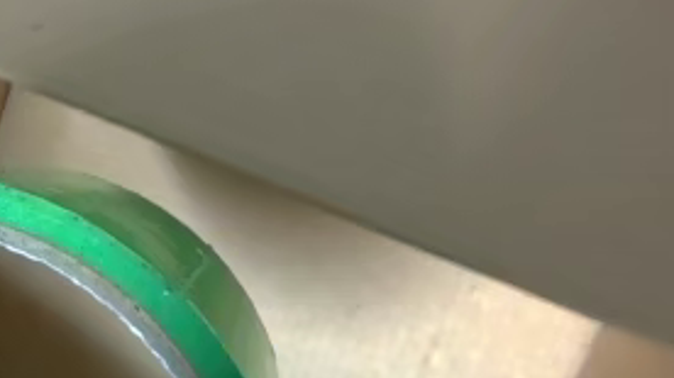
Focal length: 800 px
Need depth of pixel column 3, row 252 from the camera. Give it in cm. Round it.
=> It's about 23 centimeters away.
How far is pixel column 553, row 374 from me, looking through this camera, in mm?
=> 221 millimeters from the camera.
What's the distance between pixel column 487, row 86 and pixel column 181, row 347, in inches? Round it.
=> About 3 inches, straight-line.
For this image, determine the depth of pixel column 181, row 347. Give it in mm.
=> It's roughly 79 millimeters from the lens.
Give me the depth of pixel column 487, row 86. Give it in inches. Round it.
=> That's 6 inches.
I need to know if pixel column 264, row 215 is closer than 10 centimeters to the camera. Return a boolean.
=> false
